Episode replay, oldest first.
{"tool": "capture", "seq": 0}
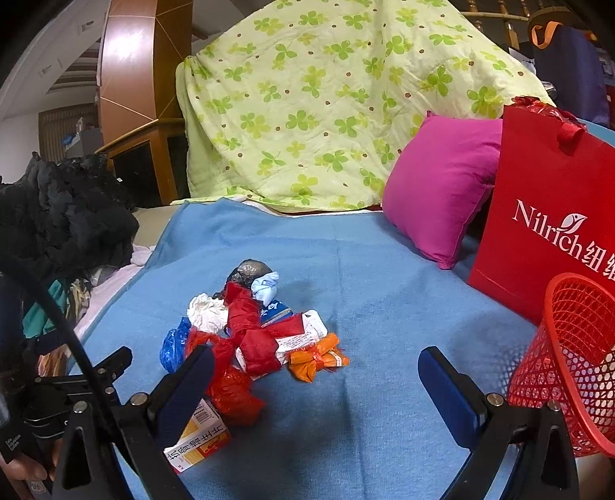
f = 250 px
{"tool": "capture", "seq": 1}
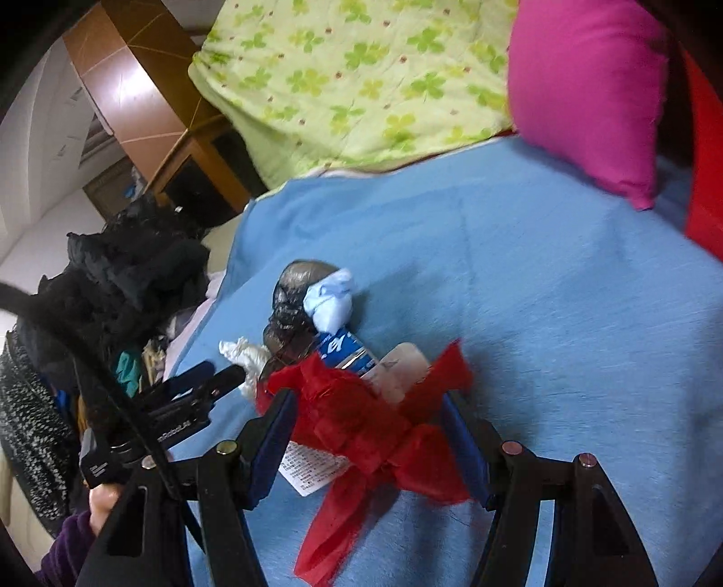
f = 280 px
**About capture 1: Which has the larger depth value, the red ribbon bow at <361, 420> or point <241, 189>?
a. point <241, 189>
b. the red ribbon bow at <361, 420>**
a.

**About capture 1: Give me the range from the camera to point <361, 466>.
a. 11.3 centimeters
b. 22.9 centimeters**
a.

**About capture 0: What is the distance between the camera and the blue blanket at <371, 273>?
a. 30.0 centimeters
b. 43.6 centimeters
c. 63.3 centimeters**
b.

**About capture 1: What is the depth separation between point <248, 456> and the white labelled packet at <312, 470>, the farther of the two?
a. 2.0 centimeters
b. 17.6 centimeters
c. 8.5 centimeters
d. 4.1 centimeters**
c.

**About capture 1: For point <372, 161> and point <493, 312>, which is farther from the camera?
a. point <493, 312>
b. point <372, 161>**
b.

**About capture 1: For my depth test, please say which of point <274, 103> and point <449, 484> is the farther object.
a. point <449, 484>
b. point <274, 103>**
b.

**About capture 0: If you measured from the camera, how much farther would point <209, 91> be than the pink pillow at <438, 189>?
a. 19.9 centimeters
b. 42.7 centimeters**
b.

